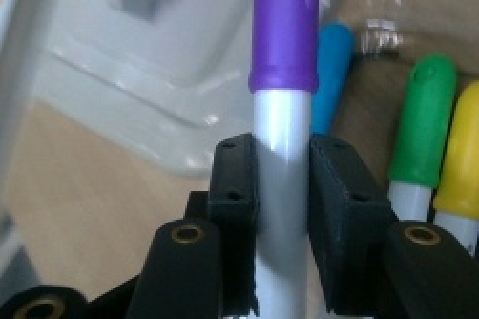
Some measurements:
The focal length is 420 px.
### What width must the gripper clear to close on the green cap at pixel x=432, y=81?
1.5 cm

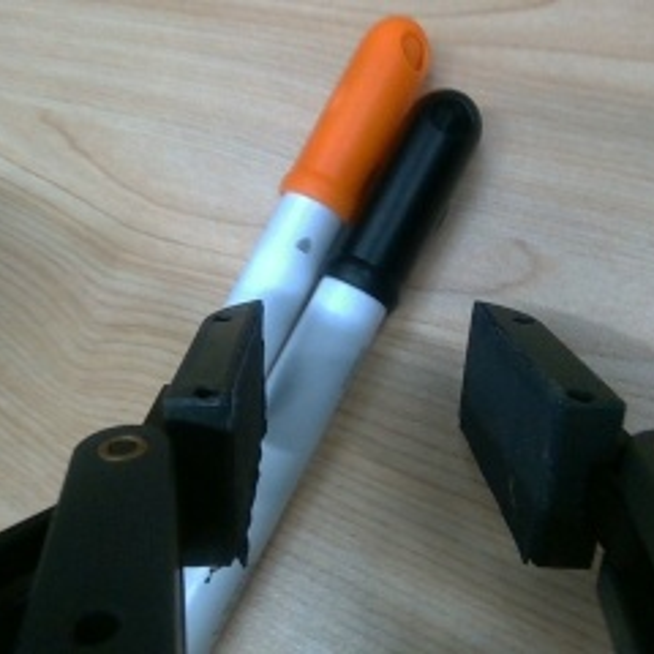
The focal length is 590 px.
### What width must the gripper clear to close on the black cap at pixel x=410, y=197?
1.4 cm

